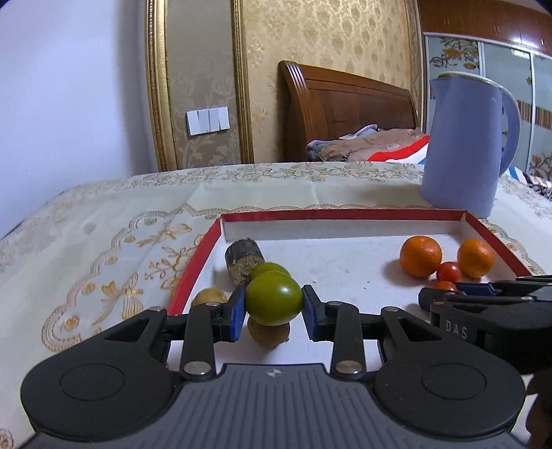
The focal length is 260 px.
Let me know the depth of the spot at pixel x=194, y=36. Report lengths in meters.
0.718 meters.
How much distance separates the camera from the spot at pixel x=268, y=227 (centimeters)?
28.9 centimeters.
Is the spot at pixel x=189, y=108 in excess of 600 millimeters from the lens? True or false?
True.
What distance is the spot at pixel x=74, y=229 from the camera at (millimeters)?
353 millimeters.
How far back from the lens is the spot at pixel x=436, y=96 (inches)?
12.6 inches.
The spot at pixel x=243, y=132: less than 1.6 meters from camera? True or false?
True.
